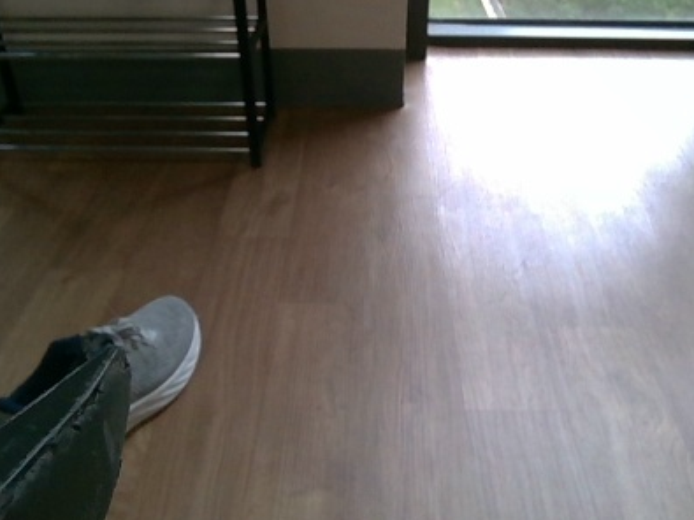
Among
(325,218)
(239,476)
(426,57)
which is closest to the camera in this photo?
(239,476)

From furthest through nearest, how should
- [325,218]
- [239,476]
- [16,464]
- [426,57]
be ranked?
[426,57] > [325,218] > [239,476] > [16,464]

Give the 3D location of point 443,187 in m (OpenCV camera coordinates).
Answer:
(0.150, -0.113, 1.074)

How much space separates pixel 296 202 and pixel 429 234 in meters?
0.21

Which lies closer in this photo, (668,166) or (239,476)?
(239,476)

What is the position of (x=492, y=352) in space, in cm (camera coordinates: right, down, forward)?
(16.4, 10.3, 79.2)

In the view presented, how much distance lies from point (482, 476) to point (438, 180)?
53.4 centimetres

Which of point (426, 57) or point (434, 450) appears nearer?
point (434, 450)

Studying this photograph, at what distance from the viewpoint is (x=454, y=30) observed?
155.0 cm

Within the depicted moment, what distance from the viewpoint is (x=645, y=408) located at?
28.54 inches

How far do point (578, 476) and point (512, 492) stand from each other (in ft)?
0.22

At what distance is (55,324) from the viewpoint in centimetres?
83.8

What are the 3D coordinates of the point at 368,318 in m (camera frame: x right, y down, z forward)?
(0.026, 0.069, 0.839)

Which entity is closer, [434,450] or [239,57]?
[434,450]

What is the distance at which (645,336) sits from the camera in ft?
2.65

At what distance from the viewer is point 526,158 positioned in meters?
1.14

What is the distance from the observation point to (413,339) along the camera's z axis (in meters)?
0.81

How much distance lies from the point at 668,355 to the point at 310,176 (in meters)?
0.58

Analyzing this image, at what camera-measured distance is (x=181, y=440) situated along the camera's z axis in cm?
70.4

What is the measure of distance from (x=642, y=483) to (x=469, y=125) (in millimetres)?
737

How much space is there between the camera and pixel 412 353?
2.594 ft

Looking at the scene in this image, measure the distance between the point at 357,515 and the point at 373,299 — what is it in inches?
11.36

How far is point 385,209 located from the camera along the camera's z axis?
102.1 centimetres
